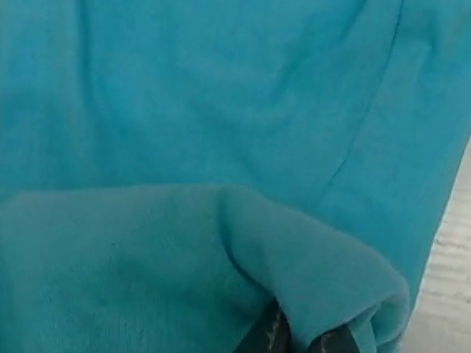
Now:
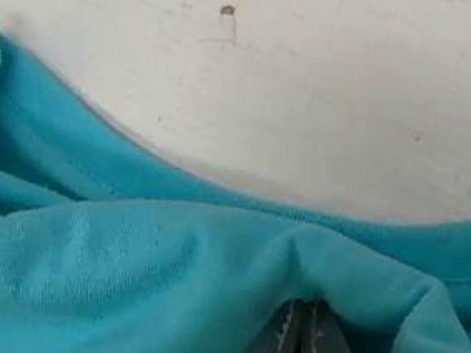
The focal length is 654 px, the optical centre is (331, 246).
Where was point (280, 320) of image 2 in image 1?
on the gripper
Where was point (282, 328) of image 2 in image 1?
on the gripper
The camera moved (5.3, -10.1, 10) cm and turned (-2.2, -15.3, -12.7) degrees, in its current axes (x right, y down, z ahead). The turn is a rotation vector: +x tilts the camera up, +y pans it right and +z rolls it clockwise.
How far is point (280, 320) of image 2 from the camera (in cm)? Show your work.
Match in image 1: it moves with the camera, so can't triangulate
Estimated depth: about 13.3 cm
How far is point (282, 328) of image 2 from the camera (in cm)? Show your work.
Match in image 1: it moves with the camera, so can't triangulate
Estimated depth: about 12.7 cm
